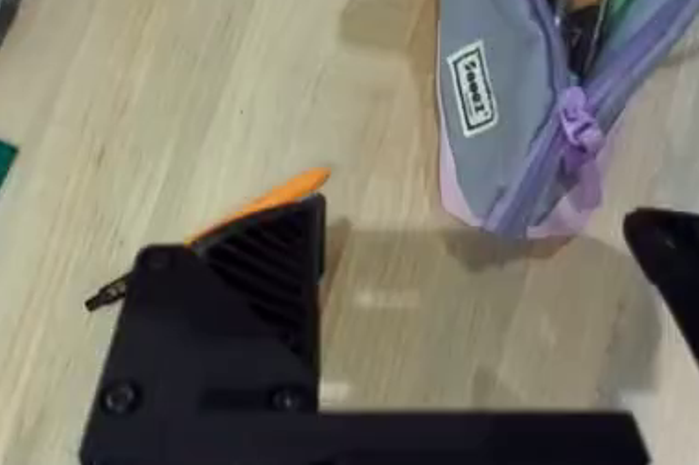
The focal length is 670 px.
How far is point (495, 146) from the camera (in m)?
0.291
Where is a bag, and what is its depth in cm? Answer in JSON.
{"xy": [528, 118], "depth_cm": 27.2}
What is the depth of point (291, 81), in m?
0.369
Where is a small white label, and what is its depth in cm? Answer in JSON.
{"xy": [468, 61], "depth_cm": 30.3}
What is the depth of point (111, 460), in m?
0.100
